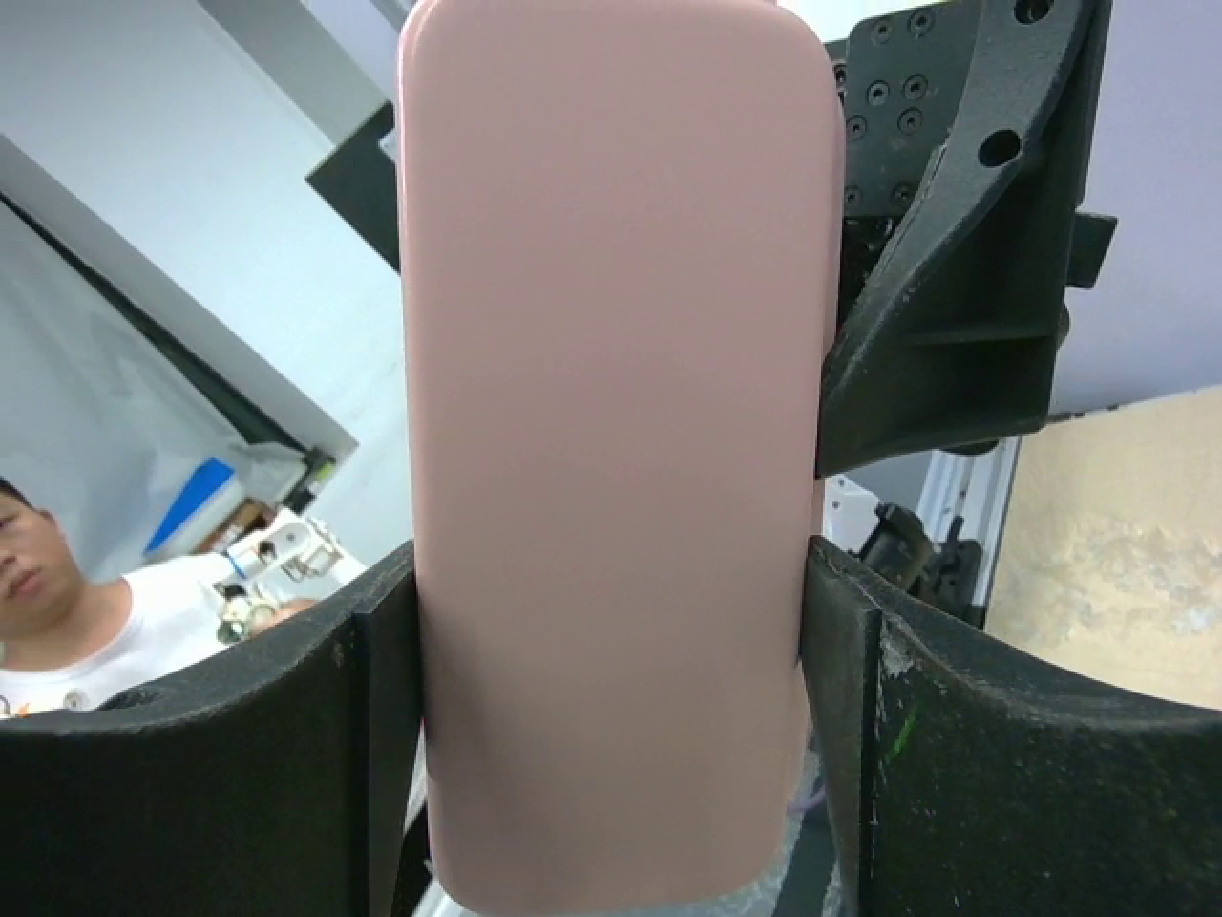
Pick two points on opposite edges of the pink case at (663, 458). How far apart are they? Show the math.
Physical size ≈ 6.3 cm
Edge pixels: (413, 458), (812, 458)
Size in pixels = 812 − 413 = 399 px
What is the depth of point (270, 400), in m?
2.605
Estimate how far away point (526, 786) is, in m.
0.126
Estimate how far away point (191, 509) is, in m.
2.278
